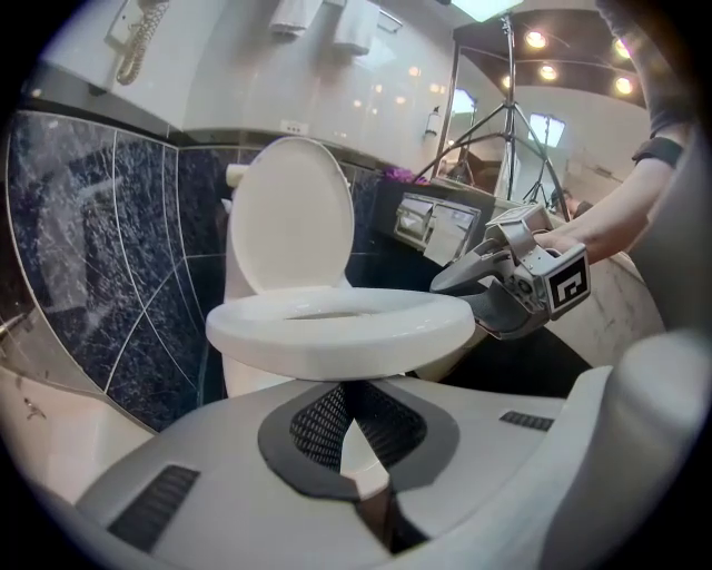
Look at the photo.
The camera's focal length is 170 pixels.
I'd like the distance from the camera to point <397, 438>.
Roughly 6.5 centimeters.

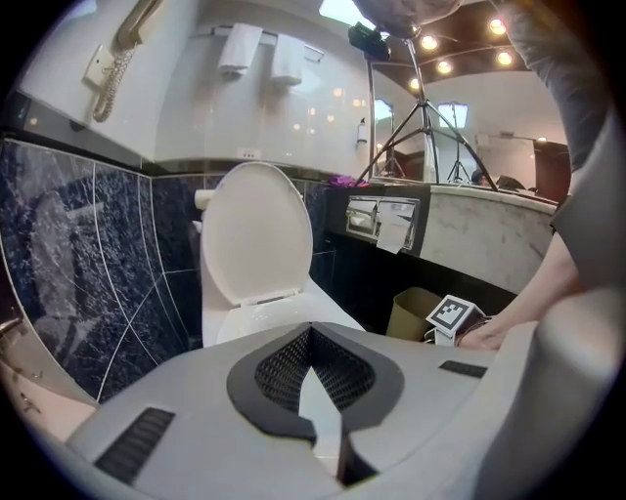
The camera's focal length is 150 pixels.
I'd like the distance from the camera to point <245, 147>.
Roughly 53.1 centimeters.

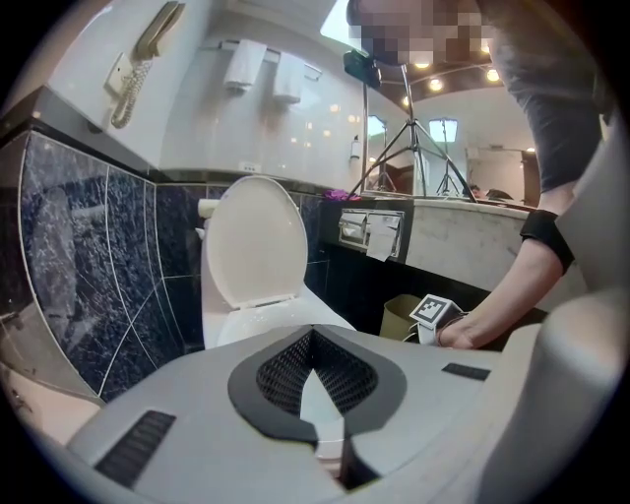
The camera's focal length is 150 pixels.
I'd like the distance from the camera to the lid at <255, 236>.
Roughly 48.9 centimeters.

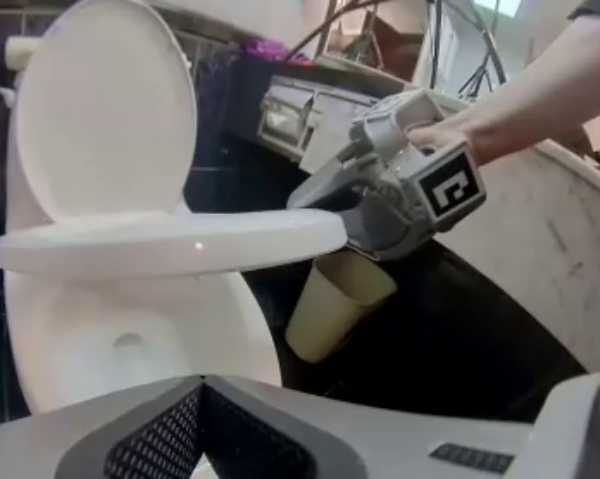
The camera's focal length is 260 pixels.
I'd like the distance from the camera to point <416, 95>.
Roughly 26.9 centimeters.

